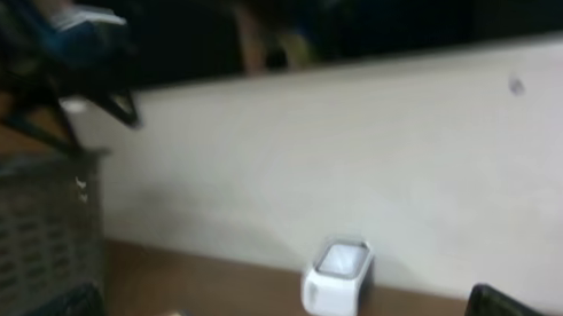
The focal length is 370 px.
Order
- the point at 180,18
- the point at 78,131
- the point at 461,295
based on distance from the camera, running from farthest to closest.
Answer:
the point at 78,131 > the point at 180,18 > the point at 461,295

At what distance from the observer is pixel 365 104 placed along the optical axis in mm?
636

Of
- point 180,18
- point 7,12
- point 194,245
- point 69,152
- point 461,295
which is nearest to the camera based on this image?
point 7,12

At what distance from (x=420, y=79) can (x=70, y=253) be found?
0.611 metres

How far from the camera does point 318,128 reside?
684 millimetres

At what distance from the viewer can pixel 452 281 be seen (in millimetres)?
605

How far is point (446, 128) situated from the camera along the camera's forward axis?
1.893 ft

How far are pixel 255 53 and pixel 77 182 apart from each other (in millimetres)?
390

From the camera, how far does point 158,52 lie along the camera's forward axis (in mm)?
843

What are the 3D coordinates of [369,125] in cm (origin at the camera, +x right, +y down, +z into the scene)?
(15.1, -5.5, 63.6)

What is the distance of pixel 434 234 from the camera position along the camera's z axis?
0.609 metres

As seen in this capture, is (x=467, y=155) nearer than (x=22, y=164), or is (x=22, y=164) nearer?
(x=22, y=164)

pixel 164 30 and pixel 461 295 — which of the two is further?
pixel 164 30

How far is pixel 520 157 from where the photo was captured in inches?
20.98

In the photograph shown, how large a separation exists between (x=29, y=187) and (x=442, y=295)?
0.651 m

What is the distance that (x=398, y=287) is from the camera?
647 mm

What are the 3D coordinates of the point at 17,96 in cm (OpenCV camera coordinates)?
(-25.3, -5.9, 35.8)

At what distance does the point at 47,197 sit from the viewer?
536mm

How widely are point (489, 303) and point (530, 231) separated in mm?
562

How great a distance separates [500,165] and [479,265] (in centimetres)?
16.3

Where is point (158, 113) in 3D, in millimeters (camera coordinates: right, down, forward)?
(-288, -103, 878)

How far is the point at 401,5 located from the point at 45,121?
1.726ft

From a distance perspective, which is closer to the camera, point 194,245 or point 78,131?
point 194,245
